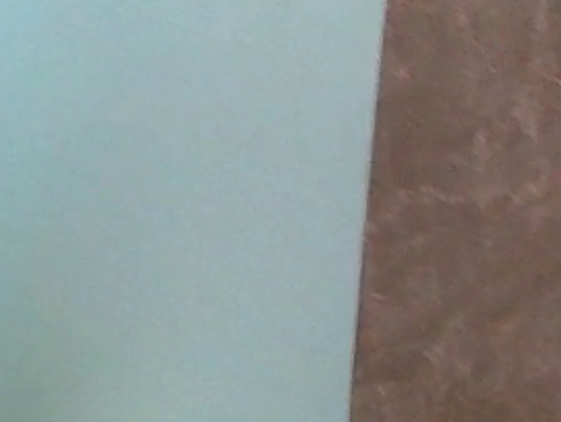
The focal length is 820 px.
The camera is separated from the spot at pixel x=286, y=160 by 0.14 metres.
The camera is separated from the spot at pixel x=464, y=348 by 0.20 metres.
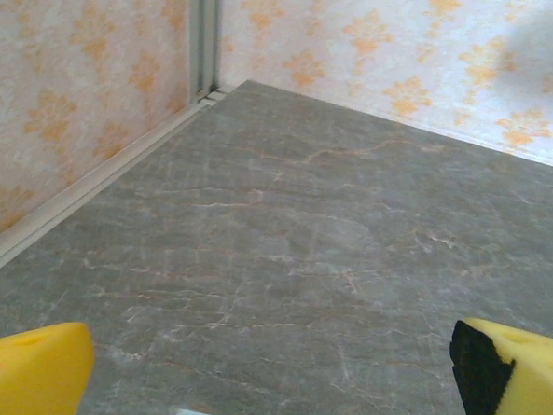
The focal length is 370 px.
The camera is separated from the spot at pixel x=298, y=352 by 0.23 metres.
The camera is separated from the spot at pixel x=505, y=269 by 0.31 metres.
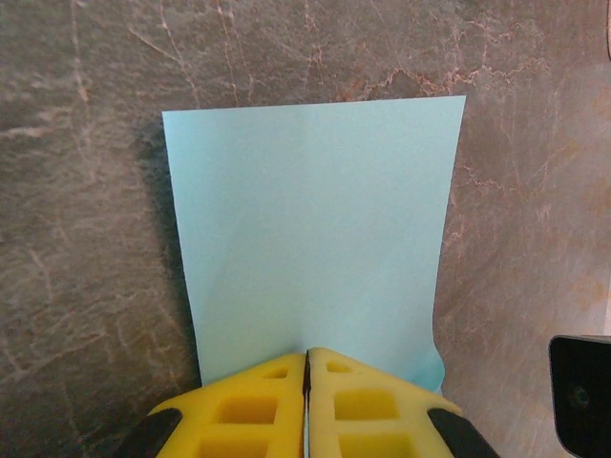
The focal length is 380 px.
The camera is separated from the spot at pixel x=171, y=34 by 0.07 metres.
The camera is separated from the spot at pixel x=489, y=345 by 0.20 metres.
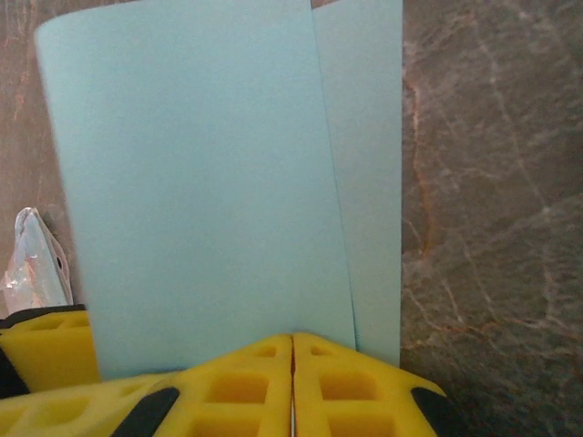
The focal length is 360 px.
The camera is separated from the spot at pixel x=140, y=106 by 0.09 metres.
The camera is separated from the spot at pixel x=39, y=74 by 0.18 metres.
